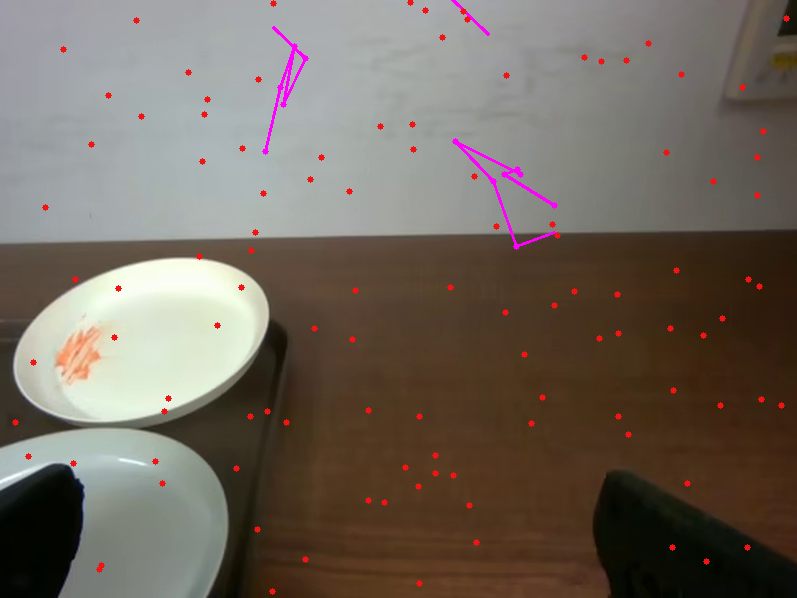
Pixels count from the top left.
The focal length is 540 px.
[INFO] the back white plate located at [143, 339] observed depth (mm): 435
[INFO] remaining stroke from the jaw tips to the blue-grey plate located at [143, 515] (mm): 144
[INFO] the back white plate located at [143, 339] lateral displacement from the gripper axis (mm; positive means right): -157
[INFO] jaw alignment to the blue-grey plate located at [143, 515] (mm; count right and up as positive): (-106, -159)
